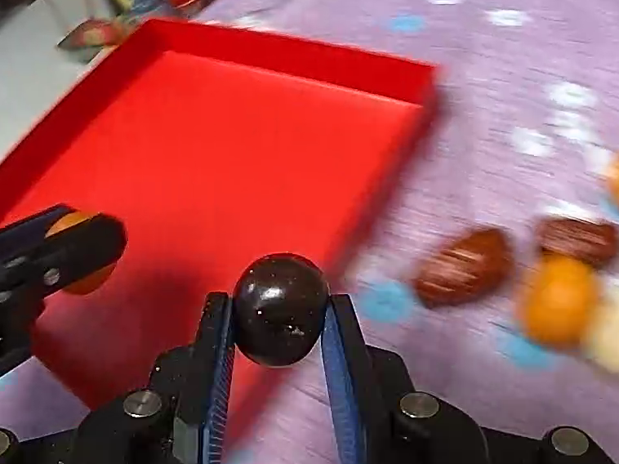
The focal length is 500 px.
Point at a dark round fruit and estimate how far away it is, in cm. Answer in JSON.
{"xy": [280, 309], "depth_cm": 11.0}
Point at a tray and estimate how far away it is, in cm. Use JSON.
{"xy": [215, 136], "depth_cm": 31.1}
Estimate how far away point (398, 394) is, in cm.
8.0
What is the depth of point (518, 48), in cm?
29.5
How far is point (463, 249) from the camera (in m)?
0.189
